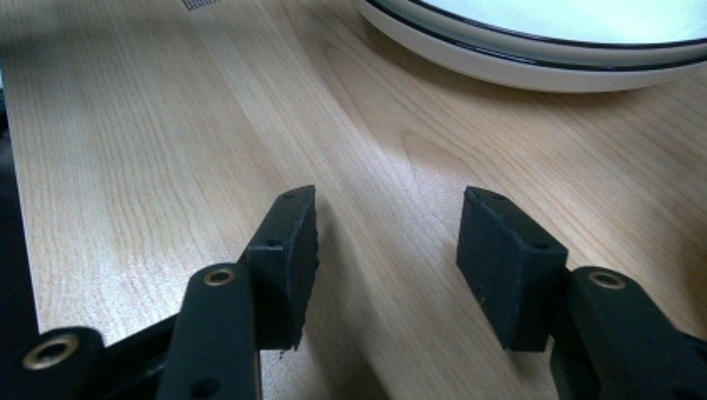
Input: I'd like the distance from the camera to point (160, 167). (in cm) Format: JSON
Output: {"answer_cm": 12.7}
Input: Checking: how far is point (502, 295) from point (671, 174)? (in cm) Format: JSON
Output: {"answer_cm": 9.9}
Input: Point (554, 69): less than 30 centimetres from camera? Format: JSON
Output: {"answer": true}
